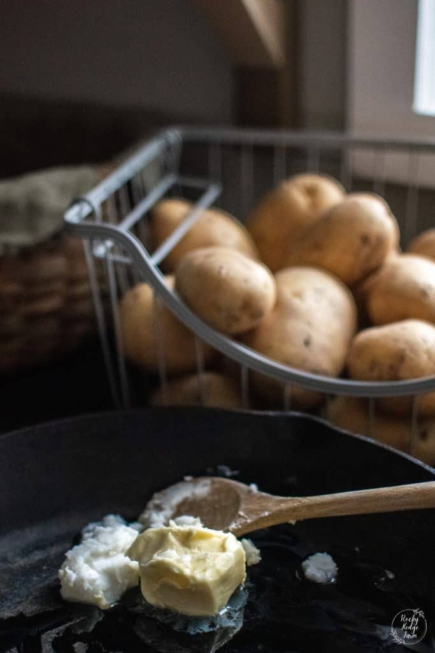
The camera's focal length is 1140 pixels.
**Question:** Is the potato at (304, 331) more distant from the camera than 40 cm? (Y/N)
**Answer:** Y

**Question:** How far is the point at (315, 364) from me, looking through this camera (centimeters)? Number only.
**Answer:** 72.6

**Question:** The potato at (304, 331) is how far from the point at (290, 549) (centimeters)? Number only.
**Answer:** 15.0

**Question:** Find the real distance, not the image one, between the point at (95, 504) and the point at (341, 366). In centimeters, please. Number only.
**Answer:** 18.3

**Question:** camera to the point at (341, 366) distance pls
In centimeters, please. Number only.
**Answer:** 74.4

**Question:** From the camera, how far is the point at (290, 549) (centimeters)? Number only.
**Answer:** 65.1

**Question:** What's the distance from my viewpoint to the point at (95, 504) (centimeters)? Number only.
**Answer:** 68.5

